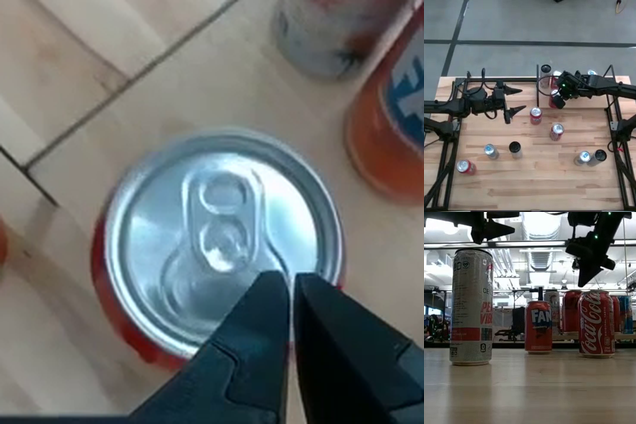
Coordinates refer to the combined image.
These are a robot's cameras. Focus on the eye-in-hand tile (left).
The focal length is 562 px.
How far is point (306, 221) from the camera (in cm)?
13.2
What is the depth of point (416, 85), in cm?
18.2
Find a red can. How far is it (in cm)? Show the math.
Pixel: (216, 236)
Edge pixels: (100, 295), (315, 175)
Size in the image = √((315 - 100)² + (295 - 175)²) = 246 px
Real size ≈ 5.6 cm
Depth = focal length × real size / size in the image = 562 × 5.6 / 246 = 12.8 cm
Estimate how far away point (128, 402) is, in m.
0.275
